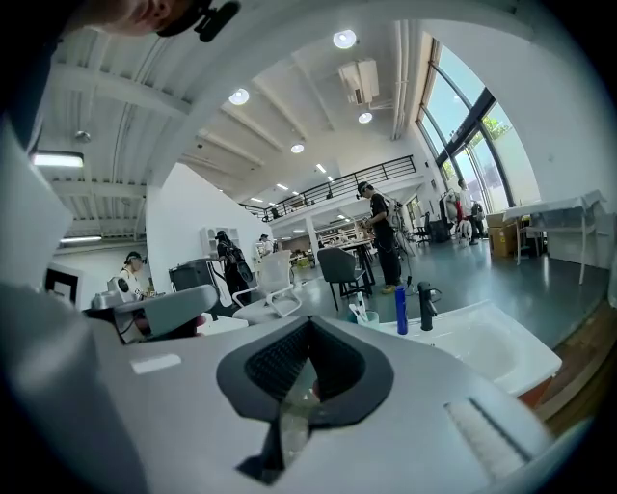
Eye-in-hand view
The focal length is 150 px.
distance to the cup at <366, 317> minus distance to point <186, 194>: -2.3 metres.
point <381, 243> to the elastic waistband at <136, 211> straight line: Not in view.
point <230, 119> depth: 3.8 metres.
